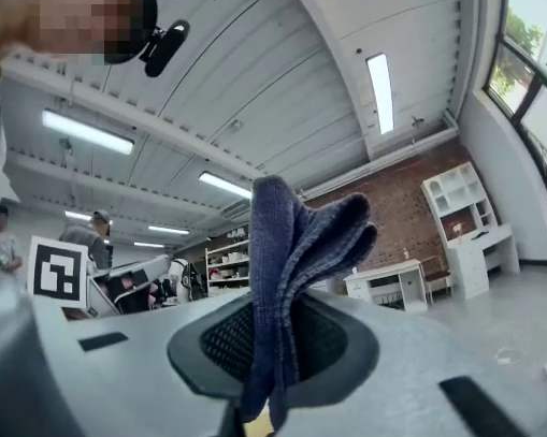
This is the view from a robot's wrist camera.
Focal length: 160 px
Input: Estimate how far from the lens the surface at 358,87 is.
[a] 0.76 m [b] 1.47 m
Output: b
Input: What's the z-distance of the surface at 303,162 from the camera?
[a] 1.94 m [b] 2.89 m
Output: b
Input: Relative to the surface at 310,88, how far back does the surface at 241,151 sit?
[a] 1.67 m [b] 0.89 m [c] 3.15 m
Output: b
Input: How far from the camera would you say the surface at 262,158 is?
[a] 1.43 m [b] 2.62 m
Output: b
